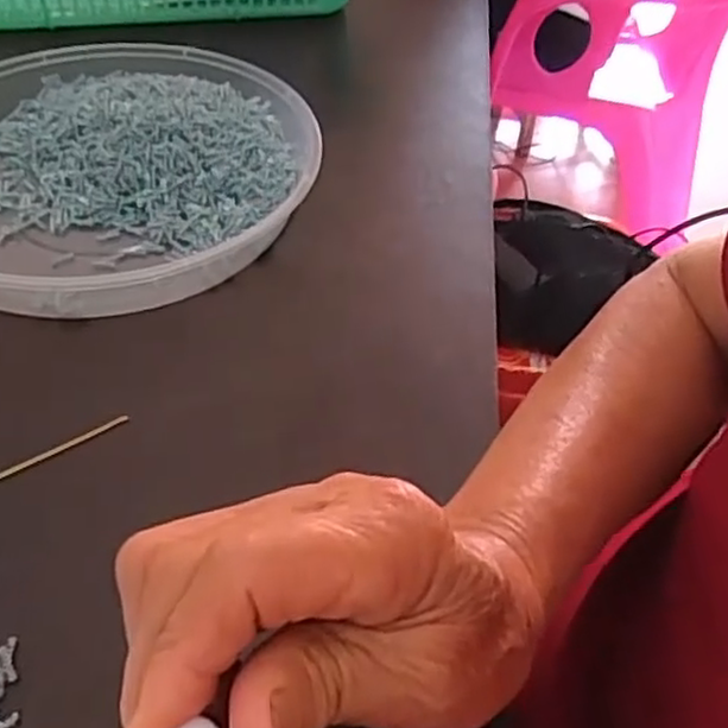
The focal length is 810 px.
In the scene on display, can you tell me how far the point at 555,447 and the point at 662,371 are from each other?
6.6 cm

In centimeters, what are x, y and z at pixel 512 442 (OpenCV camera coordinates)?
(5.6, 2.7, 30.7)

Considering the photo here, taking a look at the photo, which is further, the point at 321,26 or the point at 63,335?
the point at 321,26

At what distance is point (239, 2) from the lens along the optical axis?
23.61 inches

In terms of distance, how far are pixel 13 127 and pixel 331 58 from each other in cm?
28.0

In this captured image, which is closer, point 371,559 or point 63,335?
point 371,559

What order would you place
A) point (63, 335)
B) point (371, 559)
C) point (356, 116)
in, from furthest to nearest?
1. point (356, 116)
2. point (63, 335)
3. point (371, 559)

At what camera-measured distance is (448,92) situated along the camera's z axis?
0.555 meters

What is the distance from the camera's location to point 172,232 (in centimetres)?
43.3

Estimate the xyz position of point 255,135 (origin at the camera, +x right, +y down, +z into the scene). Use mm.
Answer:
(-65, -138, 469)

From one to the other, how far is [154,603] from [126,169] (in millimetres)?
310

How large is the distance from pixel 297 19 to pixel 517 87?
635mm

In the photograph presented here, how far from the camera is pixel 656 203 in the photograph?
5.075 feet

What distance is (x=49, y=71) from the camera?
50.2cm

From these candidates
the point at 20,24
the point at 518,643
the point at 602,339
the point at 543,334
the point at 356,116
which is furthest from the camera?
the point at 543,334

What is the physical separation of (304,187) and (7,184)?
0.582ft

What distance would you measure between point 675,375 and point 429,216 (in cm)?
18.3

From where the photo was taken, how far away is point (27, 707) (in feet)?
0.918

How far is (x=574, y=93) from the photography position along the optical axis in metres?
1.212

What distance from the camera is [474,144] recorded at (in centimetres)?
51.1

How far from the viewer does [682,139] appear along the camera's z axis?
1.374 m

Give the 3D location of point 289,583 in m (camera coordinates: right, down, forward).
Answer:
(-0.016, 0.046, 0.186)

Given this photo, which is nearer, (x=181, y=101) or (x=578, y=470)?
(x=578, y=470)
